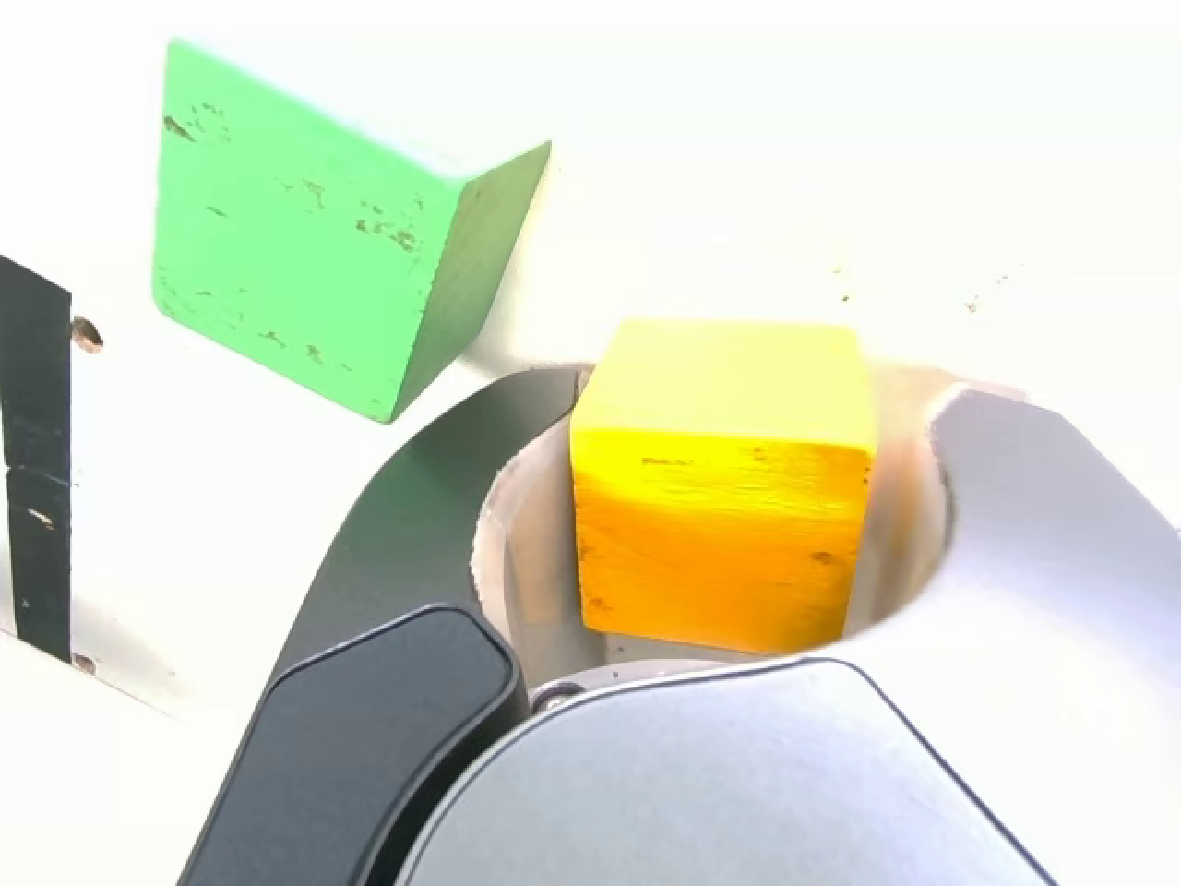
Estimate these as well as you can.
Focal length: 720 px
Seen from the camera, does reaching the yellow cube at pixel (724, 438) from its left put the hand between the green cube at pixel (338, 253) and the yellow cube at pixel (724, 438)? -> yes
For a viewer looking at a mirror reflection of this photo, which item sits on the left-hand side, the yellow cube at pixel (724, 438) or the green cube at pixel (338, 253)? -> the yellow cube
